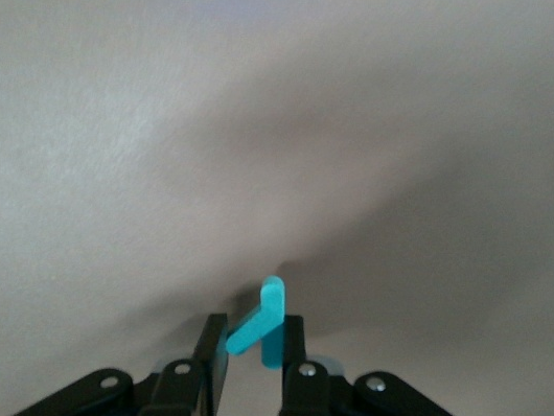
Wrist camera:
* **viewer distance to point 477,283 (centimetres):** 17.6
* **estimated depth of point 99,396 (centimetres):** 10.4
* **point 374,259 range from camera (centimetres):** 17.2
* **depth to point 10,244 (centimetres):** 16.7
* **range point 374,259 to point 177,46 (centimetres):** 11.7
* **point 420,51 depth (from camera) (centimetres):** 15.5
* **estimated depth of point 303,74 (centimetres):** 15.6
